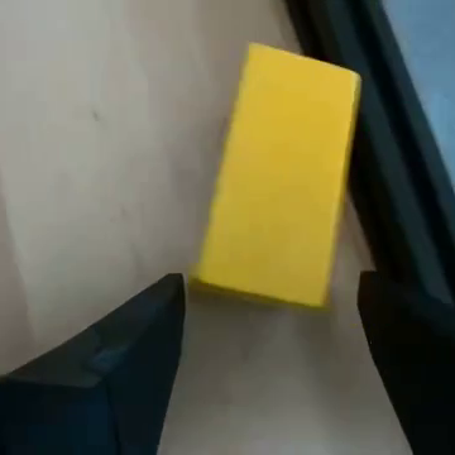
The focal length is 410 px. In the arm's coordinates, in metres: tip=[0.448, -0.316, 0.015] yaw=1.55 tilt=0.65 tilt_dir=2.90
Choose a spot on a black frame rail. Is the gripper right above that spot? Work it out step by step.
Black frame rail: pixel (393, 190)
Where the gripper would land: (266, 293)
Error right in the picture: about 0.035 m
Error up in the picture: about 0.028 m
Picture right, in the arm's axes = (cos(yaw), sin(yaw)) = (cos(1.55), sin(1.55)) = (0.021, 1.000)
Picture up, in the arm's axes = (-sin(yaw), cos(yaw)) = (-1.000, 0.021)
Move = error right * picture right + error up * picture up = 0.035 * (0.021, 1.000) + 0.028 * (-1.000, 0.021) = (-0.027, 0.036) m
New position = tip + move = (0.448, -0.316) + (-0.027, 0.036) = (0.421, -0.280) m
Distance to move = sqrt((-0.027)^2 + 0.036^2) = 0.045 m
Lined up (within 0.02 m)? 0.045 >= 0.02, so no
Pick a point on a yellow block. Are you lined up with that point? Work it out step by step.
Yellow block: pixel (279, 178)
Where the gripper would land: (266, 293)
Error right in the picture: about -0.002 m
Error up in the picture: about 0.023 m
Picture right, in the arm's axes = (cos(yaw), sin(yaw)) = (cos(1.55), sin(1.55)) = (0.021, 1.000)
Picture up, in the arm's axes = (-sin(yaw), cos(yaw)) = (-1.000, 0.021)
Move = error right * picture right + error up * picture up = -0.002 * (0.021, 1.000) + 0.023 * (-1.000, 0.021) = (-0.023, -0.002) m
New position = tip + move = (0.448, -0.316) + (-0.023, -0.002) = (0.425, -0.318) m
Distance to move = sqrt((-0.023)^2 + (-0.002)^2) = 0.023 m
Lined up (within 0.02 m)? 0.023 >= 0.02, so no
